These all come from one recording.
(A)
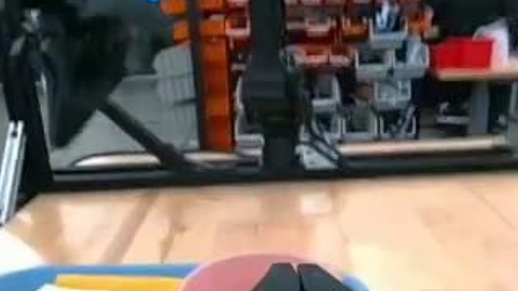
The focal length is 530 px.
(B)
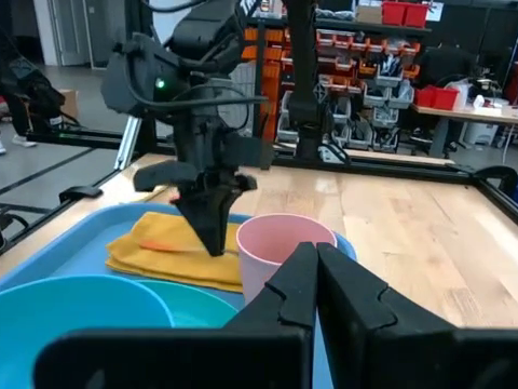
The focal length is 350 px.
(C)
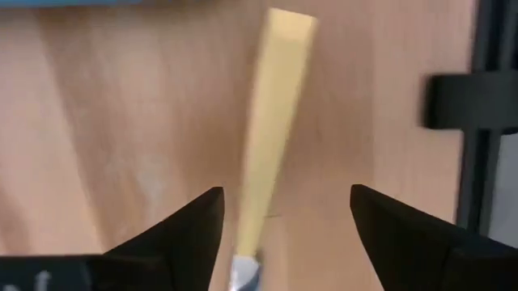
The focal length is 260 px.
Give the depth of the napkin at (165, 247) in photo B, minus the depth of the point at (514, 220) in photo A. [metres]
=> -0.163
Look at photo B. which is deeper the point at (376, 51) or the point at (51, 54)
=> point at (51, 54)
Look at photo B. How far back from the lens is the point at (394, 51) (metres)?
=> 2.179
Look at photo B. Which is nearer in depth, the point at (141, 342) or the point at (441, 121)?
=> point at (141, 342)
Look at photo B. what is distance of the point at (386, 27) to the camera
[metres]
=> 2.144
